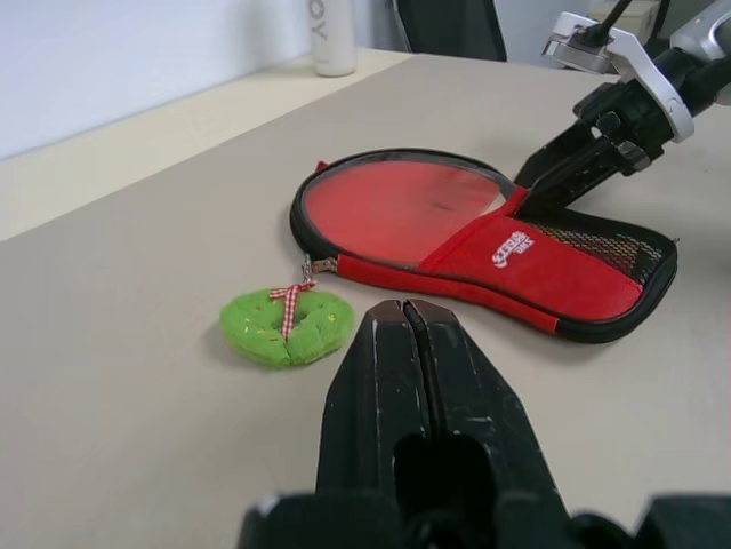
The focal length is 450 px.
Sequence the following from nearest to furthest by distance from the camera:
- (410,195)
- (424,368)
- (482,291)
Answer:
(424,368) < (482,291) < (410,195)

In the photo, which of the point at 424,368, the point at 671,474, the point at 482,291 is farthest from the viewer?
the point at 482,291

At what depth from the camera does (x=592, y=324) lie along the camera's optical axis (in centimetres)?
23.4

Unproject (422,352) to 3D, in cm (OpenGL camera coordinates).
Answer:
(0.9, -1.2, -7.2)

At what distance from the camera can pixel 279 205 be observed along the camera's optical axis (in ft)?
1.208

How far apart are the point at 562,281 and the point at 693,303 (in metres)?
0.077

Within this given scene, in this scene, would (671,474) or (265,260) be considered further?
(265,260)

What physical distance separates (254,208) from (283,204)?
0.024 meters

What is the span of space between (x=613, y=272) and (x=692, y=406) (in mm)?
82

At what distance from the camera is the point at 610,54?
0.269 metres

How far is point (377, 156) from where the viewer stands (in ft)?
1.340

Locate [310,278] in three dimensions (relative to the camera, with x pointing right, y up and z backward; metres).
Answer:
(-0.035, -0.001, -0.288)

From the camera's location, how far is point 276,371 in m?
0.232

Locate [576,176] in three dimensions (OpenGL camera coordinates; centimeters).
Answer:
(14.1, 6.7, -30.1)

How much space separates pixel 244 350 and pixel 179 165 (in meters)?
0.292

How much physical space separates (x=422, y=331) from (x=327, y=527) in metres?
0.034

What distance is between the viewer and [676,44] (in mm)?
267

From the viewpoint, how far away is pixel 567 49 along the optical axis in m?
0.287

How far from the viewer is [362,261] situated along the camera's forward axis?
28.3 cm

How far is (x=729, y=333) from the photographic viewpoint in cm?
24.0

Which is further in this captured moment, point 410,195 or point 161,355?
point 410,195

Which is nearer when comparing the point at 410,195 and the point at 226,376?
the point at 226,376

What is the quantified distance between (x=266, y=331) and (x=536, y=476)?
0.631ft
